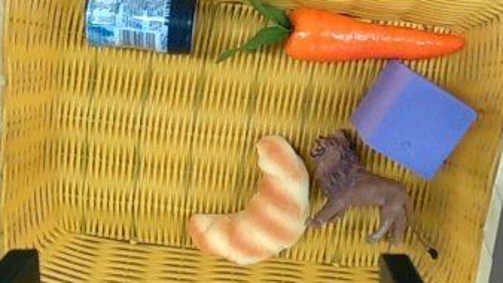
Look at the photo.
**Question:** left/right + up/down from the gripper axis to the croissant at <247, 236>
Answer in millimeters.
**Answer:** right 9, down 120

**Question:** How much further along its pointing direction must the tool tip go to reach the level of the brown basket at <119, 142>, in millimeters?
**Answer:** 317

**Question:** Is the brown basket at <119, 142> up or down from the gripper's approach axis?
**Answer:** down

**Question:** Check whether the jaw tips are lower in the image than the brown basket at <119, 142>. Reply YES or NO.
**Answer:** YES

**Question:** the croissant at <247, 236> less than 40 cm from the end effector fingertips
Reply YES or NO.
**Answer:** YES

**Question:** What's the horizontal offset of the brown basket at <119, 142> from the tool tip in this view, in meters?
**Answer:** left 0.099

